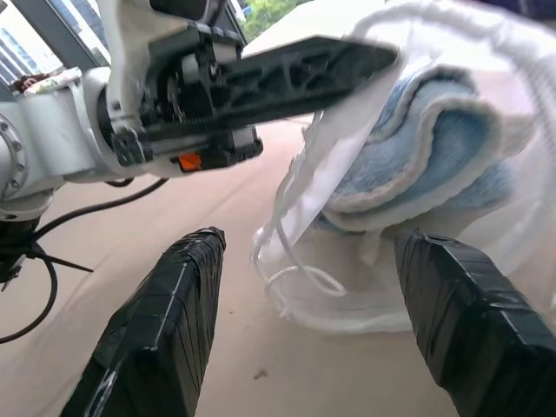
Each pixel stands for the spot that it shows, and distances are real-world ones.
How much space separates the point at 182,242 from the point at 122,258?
27.1cm

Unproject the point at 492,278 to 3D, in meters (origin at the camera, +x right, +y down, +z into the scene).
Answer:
(0.042, 0.013, 0.066)

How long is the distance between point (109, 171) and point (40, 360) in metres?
0.207

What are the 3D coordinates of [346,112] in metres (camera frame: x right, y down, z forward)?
(0.026, -0.035, 0.121)

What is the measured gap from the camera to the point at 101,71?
0.168m

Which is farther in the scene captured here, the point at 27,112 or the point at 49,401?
the point at 49,401

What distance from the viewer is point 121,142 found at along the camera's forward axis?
143 mm

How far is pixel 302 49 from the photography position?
0.396 feet

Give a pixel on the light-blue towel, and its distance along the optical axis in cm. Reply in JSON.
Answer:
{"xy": [443, 139], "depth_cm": 14.0}

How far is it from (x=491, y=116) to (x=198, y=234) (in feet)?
0.369

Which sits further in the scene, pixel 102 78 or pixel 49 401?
pixel 49 401

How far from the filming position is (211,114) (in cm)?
13.3

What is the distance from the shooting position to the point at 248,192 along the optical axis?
1.010 feet

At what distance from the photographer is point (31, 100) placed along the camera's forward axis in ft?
0.558

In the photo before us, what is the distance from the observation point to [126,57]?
0.450 ft

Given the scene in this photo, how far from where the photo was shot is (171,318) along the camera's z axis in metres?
0.060

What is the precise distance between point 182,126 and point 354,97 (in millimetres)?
67

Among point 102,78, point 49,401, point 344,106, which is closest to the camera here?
point 344,106
